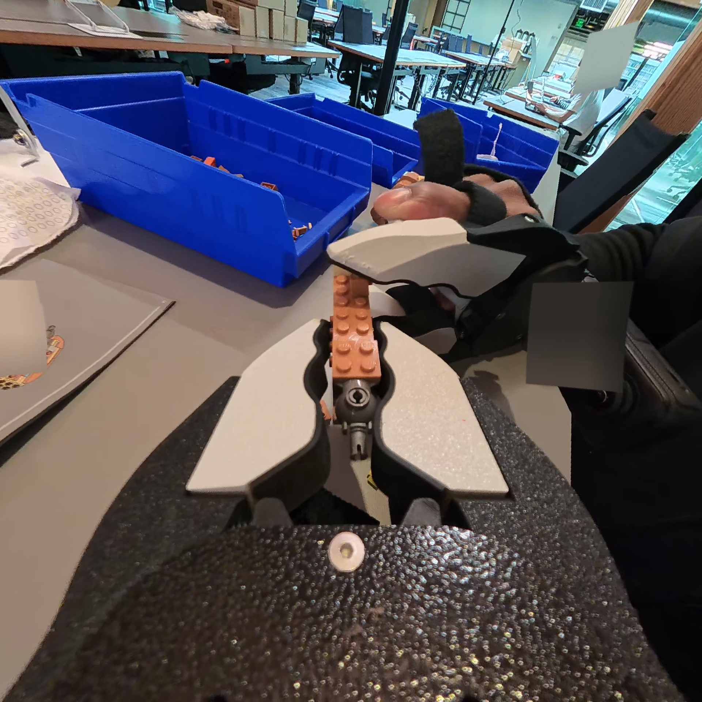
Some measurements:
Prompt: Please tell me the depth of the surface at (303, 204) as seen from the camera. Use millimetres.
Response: 436 mm

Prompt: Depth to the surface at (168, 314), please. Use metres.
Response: 0.260 m

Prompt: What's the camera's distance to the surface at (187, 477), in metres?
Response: 0.064 m

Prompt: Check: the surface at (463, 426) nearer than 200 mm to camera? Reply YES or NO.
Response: YES

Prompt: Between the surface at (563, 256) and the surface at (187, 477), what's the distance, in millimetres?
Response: 183 mm

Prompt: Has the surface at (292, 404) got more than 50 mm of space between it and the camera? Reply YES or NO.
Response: YES

